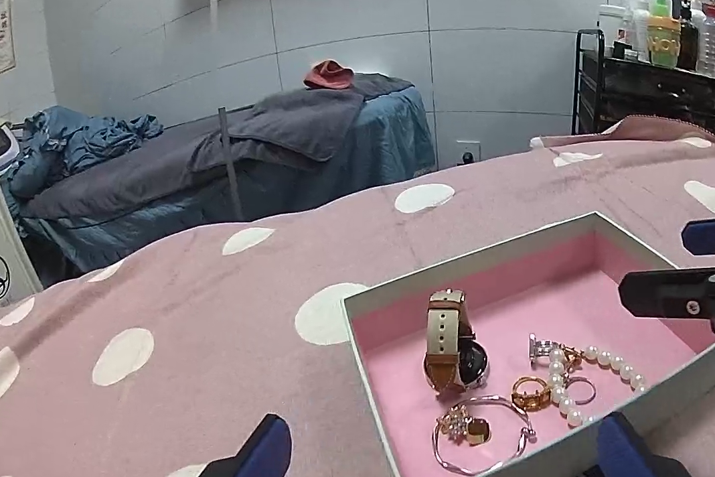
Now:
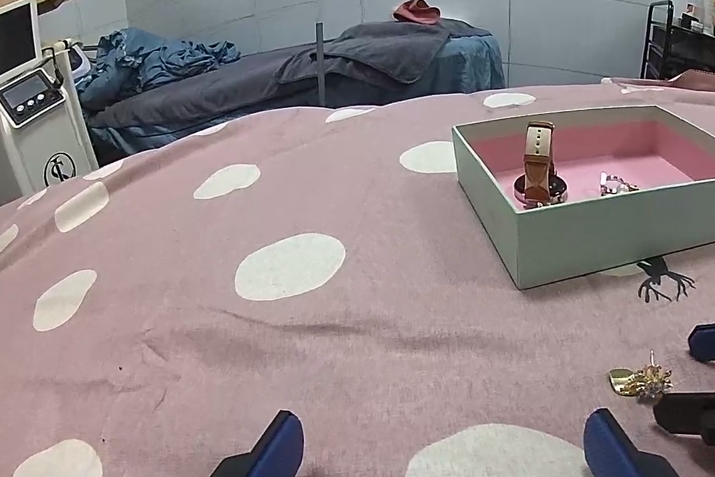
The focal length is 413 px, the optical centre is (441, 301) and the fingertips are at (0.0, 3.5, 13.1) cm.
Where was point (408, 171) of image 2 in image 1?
[304, 344]
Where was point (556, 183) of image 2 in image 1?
[474, 355]
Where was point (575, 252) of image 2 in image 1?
out of view
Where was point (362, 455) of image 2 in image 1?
out of view
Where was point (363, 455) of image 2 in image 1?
out of view
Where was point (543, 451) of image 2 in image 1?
out of view
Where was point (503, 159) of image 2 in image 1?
[409, 317]
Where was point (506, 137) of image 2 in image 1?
[409, 297]
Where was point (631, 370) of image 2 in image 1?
out of view
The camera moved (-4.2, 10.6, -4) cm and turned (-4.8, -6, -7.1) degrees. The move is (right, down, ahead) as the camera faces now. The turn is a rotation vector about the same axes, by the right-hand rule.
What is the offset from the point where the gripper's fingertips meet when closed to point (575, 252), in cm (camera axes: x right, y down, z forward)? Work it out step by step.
Same point in image 1: out of view, so can't triangulate
Depth ≈ 21.3 cm
Right of the camera ≈ 7.2 cm
Down from the camera ≈ -2.6 cm
Offset = (right, down, depth) − fingertips = (7.2, -2.6, 21.3) − (0.0, 3.5, 13.1) = (7.2, -6.1, 8.2) cm
Would the fingertips close on that exact spot? no
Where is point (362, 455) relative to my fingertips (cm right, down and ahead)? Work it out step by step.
Same point in image 1: out of view, so can't triangulate
Depth ≈ 13.4 cm
Right of the camera ≈ -2.7 cm
Down from the camera ≈ 5.3 cm
Offset = (right, down, depth) − fingertips = (-2.7, 5.3, 13.4) − (0.0, 3.5, 13.1) = (-2.7, 1.8, 0.3) cm
Would the fingertips close on that exact spot? no
